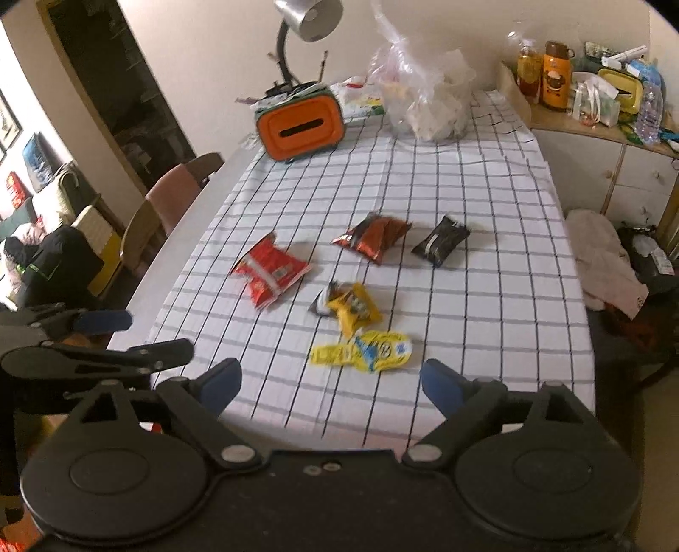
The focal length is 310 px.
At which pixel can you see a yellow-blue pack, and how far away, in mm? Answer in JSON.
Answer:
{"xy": [366, 347], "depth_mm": 367}

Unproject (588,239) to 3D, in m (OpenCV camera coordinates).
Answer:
(0.668, -0.128, 0.618)

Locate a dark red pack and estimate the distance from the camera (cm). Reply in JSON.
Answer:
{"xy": [374, 236], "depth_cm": 42.4}

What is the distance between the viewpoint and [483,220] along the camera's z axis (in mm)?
449

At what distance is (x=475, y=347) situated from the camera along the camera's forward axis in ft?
1.11

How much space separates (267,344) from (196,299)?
175mm

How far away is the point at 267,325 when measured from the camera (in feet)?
1.43

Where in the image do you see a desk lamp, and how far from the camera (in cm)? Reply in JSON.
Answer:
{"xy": [307, 16], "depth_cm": 50.8}

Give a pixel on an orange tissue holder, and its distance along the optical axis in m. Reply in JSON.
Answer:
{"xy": [304, 125], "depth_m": 0.620}

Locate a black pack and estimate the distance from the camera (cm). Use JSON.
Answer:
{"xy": [441, 242], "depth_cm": 41.0}

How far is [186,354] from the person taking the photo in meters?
0.19

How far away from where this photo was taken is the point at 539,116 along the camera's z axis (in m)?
0.56

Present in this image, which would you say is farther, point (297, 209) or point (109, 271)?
point (109, 271)

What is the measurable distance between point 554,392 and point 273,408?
338mm

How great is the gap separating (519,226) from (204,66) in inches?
45.00

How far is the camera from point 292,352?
1.315ft

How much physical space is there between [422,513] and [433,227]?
0.47m

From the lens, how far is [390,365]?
347 mm

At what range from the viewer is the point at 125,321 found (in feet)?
0.71

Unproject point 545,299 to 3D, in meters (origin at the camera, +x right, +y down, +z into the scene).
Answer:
(0.278, 0.014, 0.345)

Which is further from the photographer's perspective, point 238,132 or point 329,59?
point 238,132

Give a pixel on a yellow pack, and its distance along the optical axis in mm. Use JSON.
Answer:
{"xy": [354, 309], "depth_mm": 379}

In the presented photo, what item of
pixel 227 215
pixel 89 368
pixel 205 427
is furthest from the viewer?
pixel 227 215
